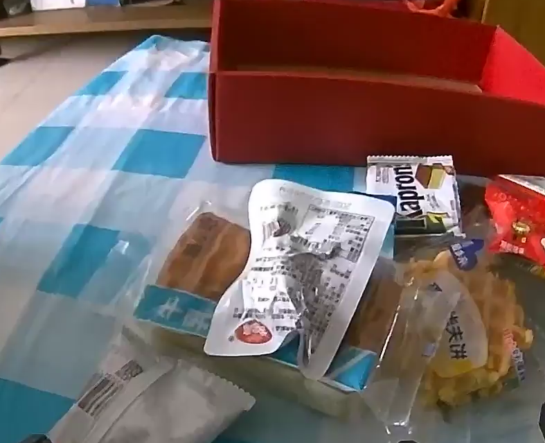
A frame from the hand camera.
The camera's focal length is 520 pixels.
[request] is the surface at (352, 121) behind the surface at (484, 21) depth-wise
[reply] No.
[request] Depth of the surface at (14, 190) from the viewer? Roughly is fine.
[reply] Roughly 13 inches.
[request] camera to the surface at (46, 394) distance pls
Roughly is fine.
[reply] Approximately 9 inches.
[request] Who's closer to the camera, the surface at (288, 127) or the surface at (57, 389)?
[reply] The surface at (57, 389).
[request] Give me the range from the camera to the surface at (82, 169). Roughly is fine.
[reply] 14 inches or so.
